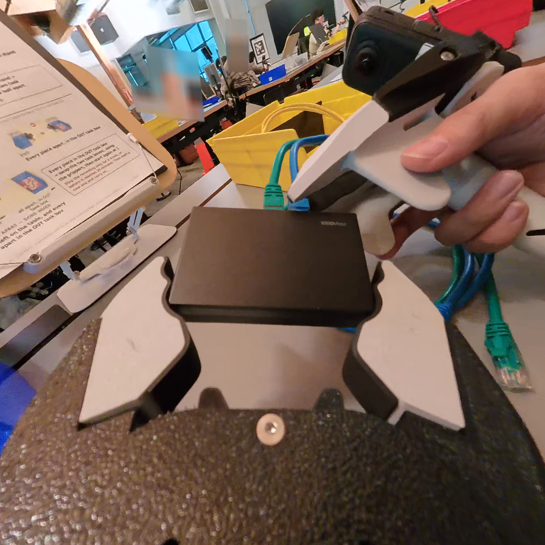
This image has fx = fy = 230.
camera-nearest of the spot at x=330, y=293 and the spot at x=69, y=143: spot at x=330, y=293
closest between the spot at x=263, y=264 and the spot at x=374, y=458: spot at x=374, y=458
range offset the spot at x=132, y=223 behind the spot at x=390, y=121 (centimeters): 37
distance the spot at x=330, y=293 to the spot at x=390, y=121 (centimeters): 8
